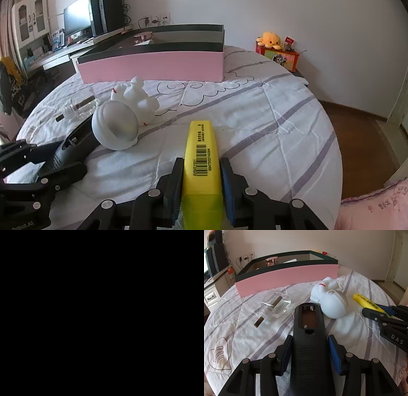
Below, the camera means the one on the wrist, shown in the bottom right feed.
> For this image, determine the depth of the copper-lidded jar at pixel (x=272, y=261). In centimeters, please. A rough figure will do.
26 cm
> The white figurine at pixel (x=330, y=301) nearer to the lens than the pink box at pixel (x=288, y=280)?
Yes
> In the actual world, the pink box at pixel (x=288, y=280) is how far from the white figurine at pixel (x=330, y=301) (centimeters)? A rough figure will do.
14 cm
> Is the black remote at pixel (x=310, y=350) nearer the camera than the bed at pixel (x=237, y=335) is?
Yes
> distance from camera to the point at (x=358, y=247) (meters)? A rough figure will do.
1.22 m
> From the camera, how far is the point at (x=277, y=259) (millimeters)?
270 mm
